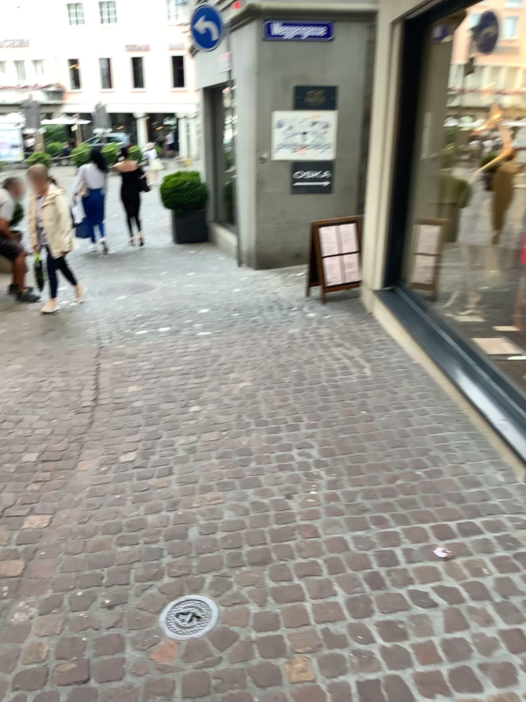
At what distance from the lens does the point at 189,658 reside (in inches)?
72.5

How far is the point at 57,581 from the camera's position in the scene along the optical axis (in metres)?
2.19

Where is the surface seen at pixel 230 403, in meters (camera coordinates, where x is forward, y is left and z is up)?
(3.76, 0.20, -0.38)

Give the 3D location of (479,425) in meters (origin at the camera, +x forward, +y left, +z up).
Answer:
(3.26, -1.22, -0.46)

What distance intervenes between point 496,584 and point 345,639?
2.03 ft

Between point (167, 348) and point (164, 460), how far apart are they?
1.90 metres

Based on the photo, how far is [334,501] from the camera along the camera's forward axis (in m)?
2.63

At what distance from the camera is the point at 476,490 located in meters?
2.68

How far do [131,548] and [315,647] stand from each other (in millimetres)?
874

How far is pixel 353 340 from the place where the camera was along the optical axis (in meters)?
4.89

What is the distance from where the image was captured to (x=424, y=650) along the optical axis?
6.03 feet

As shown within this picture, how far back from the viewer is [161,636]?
193cm

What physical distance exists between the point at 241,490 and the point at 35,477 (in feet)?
3.45

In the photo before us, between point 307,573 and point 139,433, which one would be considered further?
point 139,433

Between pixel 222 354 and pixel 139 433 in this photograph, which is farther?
pixel 222 354

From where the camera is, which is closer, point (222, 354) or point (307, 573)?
point (307, 573)

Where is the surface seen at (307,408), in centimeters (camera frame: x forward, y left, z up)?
(362, -28, -40)

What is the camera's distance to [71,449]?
3.20m

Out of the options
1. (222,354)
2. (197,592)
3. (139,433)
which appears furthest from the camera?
(222,354)

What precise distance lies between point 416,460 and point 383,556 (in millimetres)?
789

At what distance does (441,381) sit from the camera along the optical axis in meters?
3.85

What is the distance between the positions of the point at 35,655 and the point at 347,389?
2.49 metres

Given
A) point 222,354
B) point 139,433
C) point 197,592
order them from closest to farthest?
point 197,592
point 139,433
point 222,354
